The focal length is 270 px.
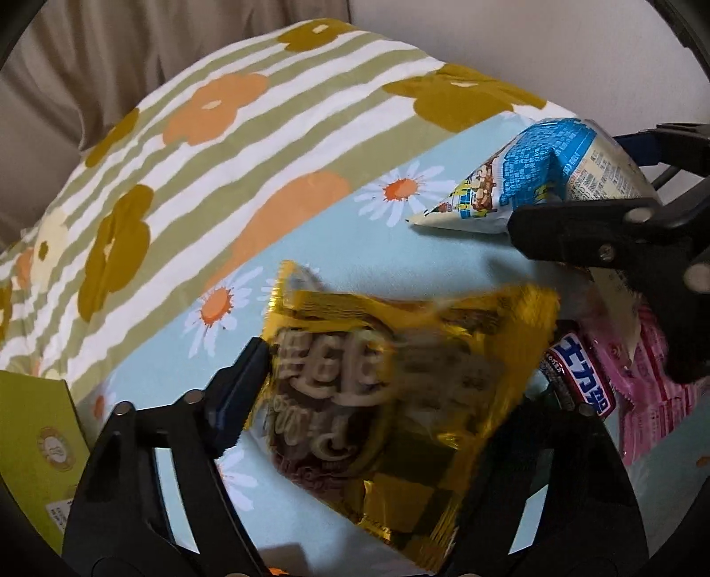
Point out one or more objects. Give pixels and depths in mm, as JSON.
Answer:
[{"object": "daisy sheet", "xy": [443, 249], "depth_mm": 132}, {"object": "blurred gold snack bag", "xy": [390, 381], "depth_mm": 69}]

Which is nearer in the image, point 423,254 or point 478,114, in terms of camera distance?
point 423,254

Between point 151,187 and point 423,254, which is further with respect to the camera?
point 151,187

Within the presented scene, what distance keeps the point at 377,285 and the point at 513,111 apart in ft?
1.255

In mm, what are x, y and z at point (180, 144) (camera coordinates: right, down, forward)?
(-382, -277, 459)

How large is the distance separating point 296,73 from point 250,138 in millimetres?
225

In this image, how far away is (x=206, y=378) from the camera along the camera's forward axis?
121mm

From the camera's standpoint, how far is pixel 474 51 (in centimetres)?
50.0

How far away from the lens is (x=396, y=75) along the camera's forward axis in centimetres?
43.5

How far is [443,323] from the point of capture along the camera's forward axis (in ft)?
0.234

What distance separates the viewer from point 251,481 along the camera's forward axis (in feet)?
0.321

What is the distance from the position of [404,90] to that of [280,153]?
9.24 inches

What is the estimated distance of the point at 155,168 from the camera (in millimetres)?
445

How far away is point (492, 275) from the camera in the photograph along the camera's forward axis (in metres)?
0.124

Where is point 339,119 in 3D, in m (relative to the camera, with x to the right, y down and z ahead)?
(-0.026, -0.249, 0.397)

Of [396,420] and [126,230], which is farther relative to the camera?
[126,230]

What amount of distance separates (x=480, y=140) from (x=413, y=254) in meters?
0.105

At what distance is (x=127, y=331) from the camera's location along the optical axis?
0.998 ft
